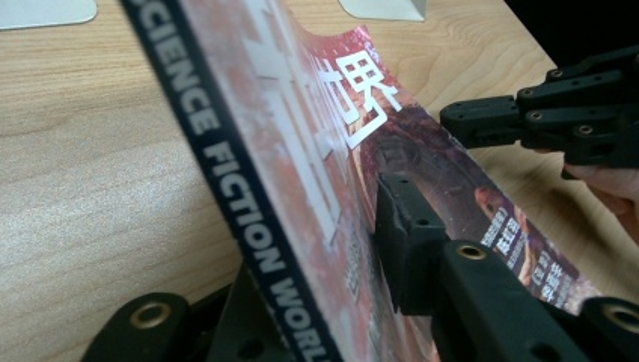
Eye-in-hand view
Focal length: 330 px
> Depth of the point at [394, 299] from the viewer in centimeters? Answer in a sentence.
The distance between the lens and the point at [394, 299] is 9 cm.
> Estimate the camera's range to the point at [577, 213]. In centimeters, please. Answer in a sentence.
The point at [577, 213] lies at roughly 25 cm from the camera.
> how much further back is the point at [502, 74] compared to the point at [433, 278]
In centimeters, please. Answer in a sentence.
The distance from the camera to the point at [502, 74] exceeds that to the point at [433, 278] by 21 cm.
